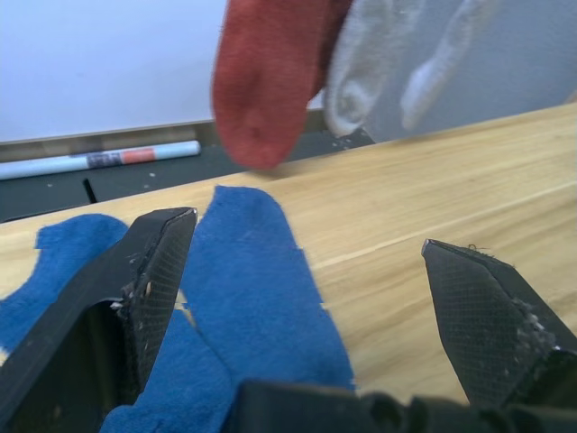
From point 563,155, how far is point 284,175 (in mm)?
312

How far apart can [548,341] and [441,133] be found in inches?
15.17

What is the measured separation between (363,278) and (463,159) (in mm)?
203

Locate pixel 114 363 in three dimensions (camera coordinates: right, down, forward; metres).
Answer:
(-0.031, 0.026, 0.067)

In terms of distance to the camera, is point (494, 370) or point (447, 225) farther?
point (447, 225)

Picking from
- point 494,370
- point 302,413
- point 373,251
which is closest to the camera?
point 302,413

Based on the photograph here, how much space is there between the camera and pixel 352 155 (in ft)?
1.190

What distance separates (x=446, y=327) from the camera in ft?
0.307

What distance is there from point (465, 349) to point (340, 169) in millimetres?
275

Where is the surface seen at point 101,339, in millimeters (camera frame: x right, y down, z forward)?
(-32, 21, 63)

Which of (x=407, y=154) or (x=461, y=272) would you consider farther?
(x=407, y=154)

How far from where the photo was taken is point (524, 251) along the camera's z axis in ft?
1.008

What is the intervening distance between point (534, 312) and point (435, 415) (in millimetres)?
30

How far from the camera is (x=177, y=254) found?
0.088 metres

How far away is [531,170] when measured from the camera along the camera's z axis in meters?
0.372

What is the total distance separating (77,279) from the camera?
65 millimetres

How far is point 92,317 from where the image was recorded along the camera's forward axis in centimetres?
6.0

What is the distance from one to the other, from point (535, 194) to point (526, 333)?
1.159 ft

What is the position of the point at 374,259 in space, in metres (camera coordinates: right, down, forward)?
(0.069, 0.030, 0.281)

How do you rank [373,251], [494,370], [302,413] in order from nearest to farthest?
[302,413]
[494,370]
[373,251]

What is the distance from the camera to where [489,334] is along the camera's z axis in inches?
2.97

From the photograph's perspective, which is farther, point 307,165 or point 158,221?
point 307,165

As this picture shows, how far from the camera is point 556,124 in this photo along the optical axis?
42.4 centimetres
